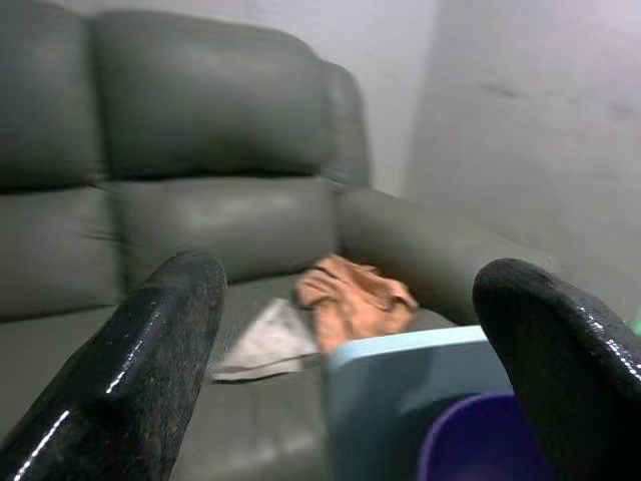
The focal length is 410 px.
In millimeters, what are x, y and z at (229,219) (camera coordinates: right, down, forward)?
(-221, -49, 941)

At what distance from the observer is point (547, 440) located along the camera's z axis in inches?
3.00

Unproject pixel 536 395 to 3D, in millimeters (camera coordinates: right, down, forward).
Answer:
(41, 30, 78)

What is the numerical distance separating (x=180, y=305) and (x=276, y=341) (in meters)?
0.725

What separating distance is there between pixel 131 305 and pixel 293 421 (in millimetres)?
586

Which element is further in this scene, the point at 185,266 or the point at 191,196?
the point at 191,196

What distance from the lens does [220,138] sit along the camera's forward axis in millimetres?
927

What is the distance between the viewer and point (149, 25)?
0.867 m

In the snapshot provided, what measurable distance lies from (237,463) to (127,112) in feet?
2.338

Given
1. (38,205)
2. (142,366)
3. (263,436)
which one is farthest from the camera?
(38,205)

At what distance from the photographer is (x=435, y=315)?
845mm

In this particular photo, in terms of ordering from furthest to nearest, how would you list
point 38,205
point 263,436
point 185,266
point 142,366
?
point 38,205 → point 263,436 → point 185,266 → point 142,366

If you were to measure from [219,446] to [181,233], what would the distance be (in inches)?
19.13

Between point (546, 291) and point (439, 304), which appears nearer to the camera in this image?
point (546, 291)

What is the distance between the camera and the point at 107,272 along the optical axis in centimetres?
85.6

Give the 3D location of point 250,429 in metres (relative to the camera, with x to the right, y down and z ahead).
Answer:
(-0.105, 0.264, 0.570)

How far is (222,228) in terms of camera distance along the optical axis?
36.54 inches

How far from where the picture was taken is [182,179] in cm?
93.7

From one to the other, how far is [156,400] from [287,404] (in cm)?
60.8

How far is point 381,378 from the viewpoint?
429 mm

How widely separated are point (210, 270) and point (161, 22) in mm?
986

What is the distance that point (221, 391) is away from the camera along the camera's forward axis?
0.633m

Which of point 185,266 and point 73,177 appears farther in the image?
point 73,177
